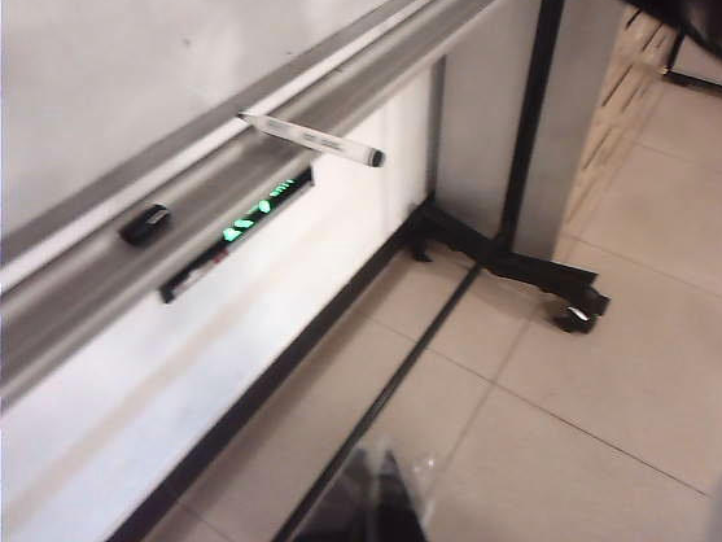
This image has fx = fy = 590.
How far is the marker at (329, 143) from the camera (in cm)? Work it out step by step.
Physical size ≈ 13.3 cm
Endpoints: (239, 117), (383, 160)
Size in the image = √((383 - 239)² + (160 - 117)²) = 150 px
Depth = focal length × physical size / size in the image = 590 × 13.3 / 150 = 52.3 cm
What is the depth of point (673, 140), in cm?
221.9
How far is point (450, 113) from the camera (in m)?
1.50
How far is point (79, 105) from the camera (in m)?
0.37
